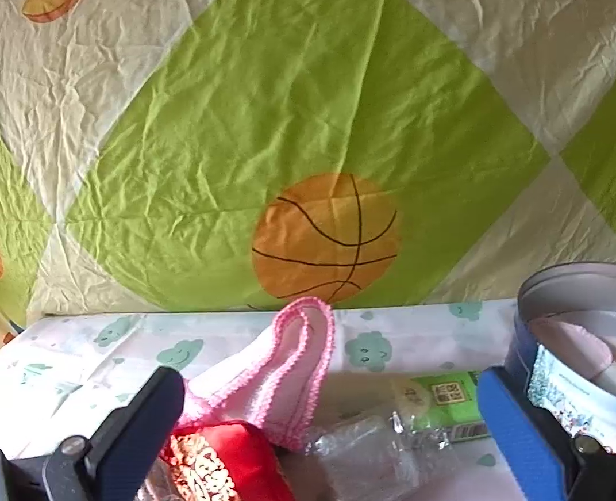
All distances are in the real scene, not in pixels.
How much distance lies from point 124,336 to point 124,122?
0.24 meters

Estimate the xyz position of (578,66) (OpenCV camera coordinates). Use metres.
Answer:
(0.286, -0.206, 0.256)

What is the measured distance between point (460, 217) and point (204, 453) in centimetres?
31.0

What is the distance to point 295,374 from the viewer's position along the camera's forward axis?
0.19 m

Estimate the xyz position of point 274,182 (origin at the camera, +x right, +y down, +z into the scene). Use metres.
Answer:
(-0.031, -0.062, 0.317)

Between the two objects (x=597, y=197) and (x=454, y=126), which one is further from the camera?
(x=597, y=197)

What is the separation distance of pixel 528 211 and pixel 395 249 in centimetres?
16.2

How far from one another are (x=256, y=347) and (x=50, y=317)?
416 mm

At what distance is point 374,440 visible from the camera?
6.78 inches

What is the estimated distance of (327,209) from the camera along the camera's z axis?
32.4cm

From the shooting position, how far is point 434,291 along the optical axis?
38.0 cm

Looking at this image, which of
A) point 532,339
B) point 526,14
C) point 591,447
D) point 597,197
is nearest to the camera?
point 591,447

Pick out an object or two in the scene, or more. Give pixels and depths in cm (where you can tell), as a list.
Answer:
- red embroidered pouch (230, 487): 12.5 cm
- crinkly clear plastic packet (373, 462)
- green tissue pack (446, 397): 20.3 cm

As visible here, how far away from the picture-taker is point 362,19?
26.4 cm

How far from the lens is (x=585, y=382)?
0.13 meters

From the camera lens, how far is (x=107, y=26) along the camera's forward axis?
0.895 feet

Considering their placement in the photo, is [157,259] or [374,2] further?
[157,259]

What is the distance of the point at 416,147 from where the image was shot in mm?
299
